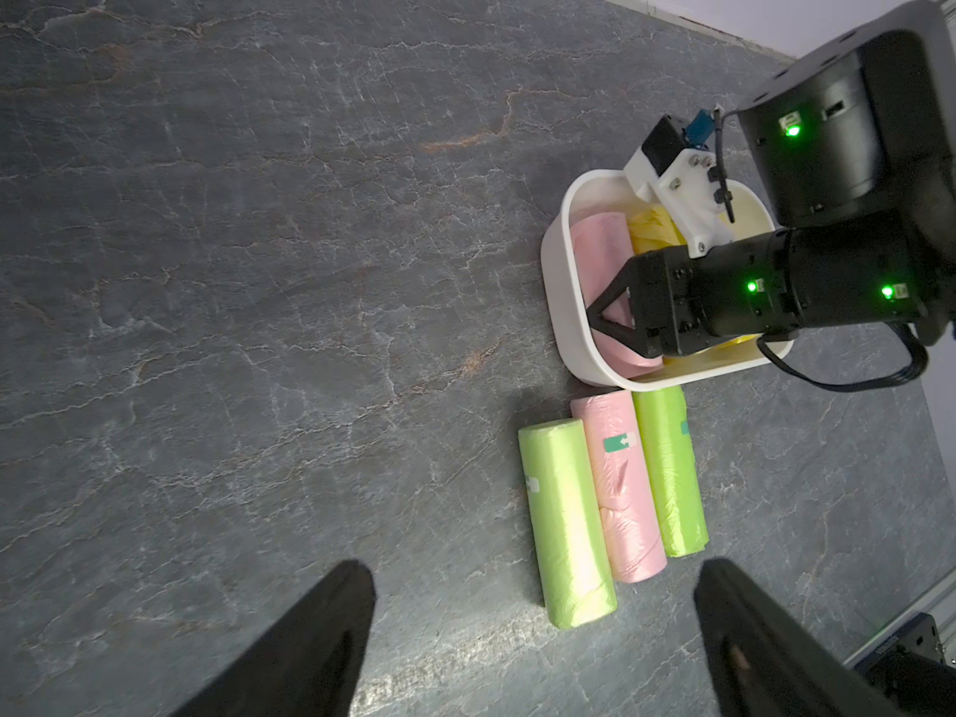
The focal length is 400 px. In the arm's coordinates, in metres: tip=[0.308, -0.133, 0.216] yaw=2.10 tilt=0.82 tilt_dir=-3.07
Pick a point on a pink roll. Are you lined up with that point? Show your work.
Pink roll: at (632, 536)
Where the gripper would land, going straight down: (398, 504)
Offset right in the picture ~ 0.160 m
Offset up in the picture ~ -0.023 m
Picture right, in the arm's axes = (cos(yaw), sin(yaw)) = (cos(2.10), sin(2.10)) = (-0.505, 0.863)
Picture up, in the arm's axes = (-sin(yaw), cos(yaw)) = (-0.863, -0.505)
Move = offset right * picture right + offset up * picture up = 0.160 * (-0.505, 0.863) + (-0.023) * (-0.863, -0.505) = (-0.061, 0.150) m
Target = tip + move = (0.308, -0.133) + (-0.061, 0.150) = (0.247, 0.017) m
Distance to move = sqrt((-0.061)**2 + 0.150**2) = 0.162 m
Lined up (within 0.02 m)? 0.162 >= 0.02, so no
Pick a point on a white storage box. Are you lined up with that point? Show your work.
White storage box: at (600, 190)
Where the gripper would land, going straight down: (398, 504)
Offset right in the picture ~ 0.127 m
Offset up in the picture ~ 0.220 m
Picture right, in the arm's axes = (cos(yaw), sin(yaw)) = (cos(2.10), sin(2.10)) = (-0.505, 0.863)
Picture up, in the arm's axes = (-sin(yaw), cos(yaw)) = (-0.863, -0.505)
Move = offset right * picture right + offset up * picture up = 0.127 * (-0.505, 0.863) + 0.220 * (-0.863, -0.505) = (-0.254, -0.001) m
Target = tip + move = (0.308, -0.133) + (-0.254, -0.001) = (0.054, -0.134) m
Distance to move = sqrt((-0.254)**2 + (-0.001)**2) = 0.254 m
Lined up (within 0.02 m)? 0.254 >= 0.02, so no
